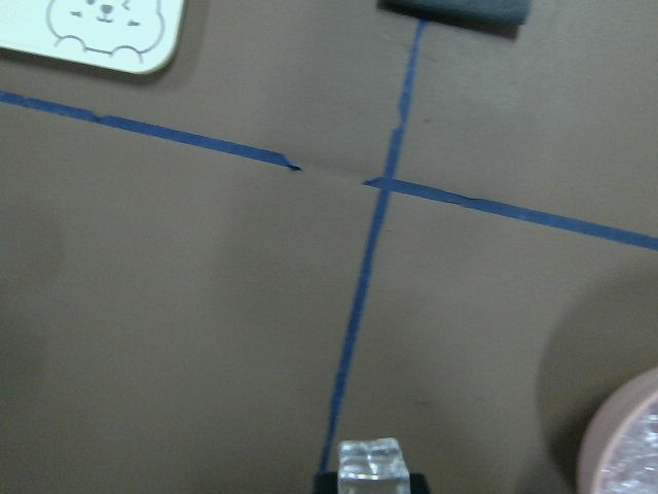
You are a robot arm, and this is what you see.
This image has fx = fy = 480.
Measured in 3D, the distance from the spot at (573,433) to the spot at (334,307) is 21.5cm.
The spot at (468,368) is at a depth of 39.0cm.
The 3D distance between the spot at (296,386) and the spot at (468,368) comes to 14.5cm.
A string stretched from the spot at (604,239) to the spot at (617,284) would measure 3.7cm.
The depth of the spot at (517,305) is 38.4cm.
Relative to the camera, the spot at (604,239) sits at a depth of 37.5cm.
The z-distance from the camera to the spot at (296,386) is 40.8cm.
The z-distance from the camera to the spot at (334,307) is 40.3cm.
